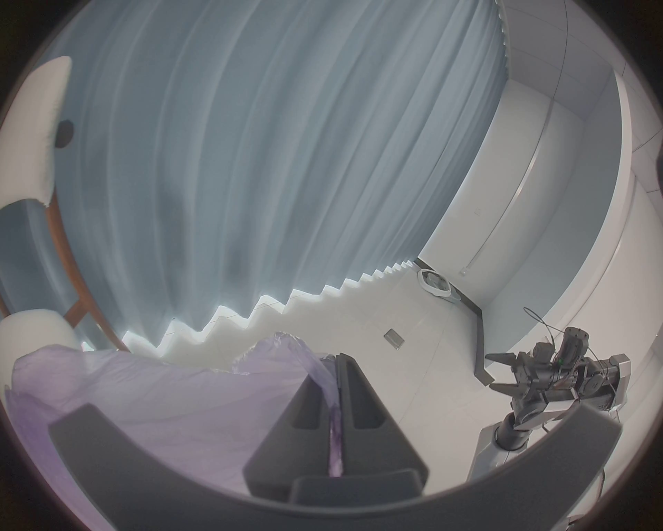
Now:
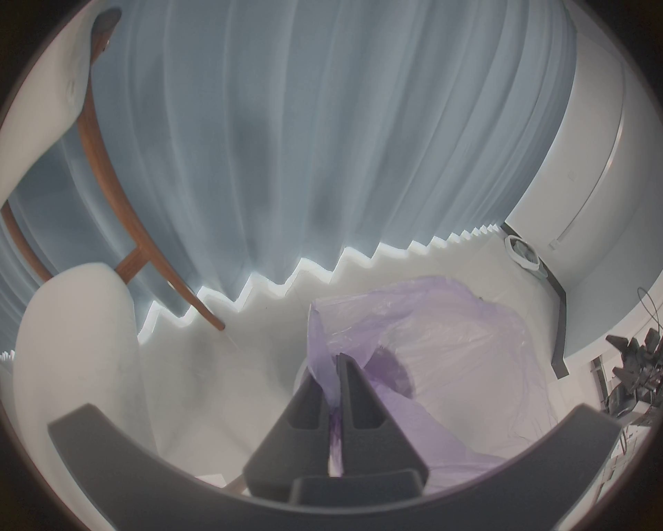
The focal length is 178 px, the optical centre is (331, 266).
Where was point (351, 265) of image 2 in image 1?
[267, 311]
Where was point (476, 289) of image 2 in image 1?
[387, 322]
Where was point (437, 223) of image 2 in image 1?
[346, 268]
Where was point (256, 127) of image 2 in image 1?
[175, 202]
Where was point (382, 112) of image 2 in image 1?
[279, 190]
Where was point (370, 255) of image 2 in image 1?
[284, 301]
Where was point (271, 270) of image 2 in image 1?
[190, 319]
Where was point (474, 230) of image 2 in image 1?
[387, 269]
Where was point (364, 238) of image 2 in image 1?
[277, 287]
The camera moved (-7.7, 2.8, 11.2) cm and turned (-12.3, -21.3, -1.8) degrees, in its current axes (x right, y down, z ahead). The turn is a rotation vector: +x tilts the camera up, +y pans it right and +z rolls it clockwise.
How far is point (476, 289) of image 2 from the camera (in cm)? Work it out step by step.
Match in image 1: (387, 322)
Lens distortion: too large to triangulate
Depth by eye: about 82.7 cm
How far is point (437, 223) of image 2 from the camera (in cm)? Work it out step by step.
Match in image 1: (346, 268)
Lens distortion: too large to triangulate
Depth by eye: about 83.2 cm
